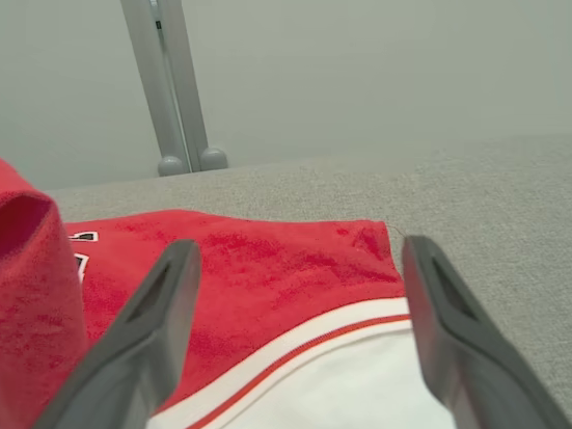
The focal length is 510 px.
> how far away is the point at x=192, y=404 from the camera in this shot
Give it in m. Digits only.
0.223
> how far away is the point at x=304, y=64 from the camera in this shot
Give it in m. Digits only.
0.728
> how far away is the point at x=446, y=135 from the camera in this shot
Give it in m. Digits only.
0.812
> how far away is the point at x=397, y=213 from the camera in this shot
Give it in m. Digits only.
0.348
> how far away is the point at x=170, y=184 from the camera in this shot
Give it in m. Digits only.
0.411
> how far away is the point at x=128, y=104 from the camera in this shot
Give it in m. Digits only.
0.721
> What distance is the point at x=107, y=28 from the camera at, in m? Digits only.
0.668
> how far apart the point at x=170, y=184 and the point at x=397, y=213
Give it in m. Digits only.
0.181
